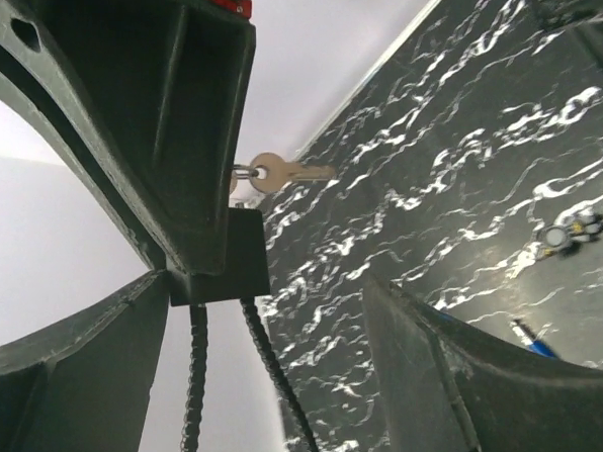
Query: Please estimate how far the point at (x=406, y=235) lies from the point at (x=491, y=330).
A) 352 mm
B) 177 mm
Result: B
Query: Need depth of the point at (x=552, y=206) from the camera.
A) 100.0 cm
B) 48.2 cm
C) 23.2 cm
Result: B
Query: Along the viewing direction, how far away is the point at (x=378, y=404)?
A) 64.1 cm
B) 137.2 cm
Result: A
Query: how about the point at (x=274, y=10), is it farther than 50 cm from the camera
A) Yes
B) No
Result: A
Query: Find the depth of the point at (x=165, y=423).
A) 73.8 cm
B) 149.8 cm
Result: A
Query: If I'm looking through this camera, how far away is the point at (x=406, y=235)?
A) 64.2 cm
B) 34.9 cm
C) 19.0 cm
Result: A
